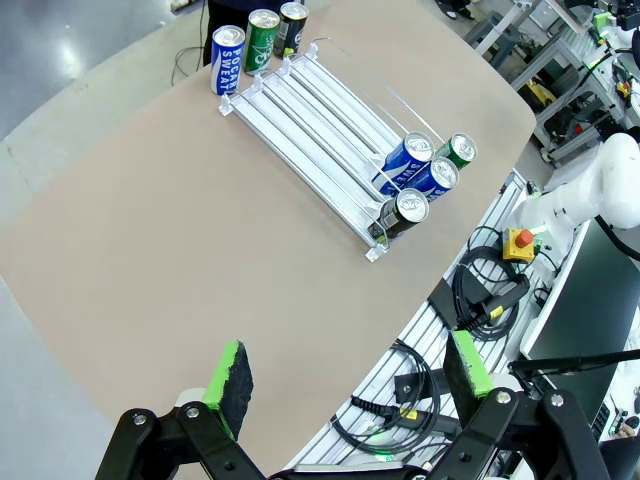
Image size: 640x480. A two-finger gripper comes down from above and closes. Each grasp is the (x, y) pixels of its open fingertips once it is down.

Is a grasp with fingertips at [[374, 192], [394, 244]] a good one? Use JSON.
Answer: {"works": false, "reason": "slips"}

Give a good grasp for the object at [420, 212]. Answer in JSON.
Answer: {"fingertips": [[377, 204], [426, 223]]}

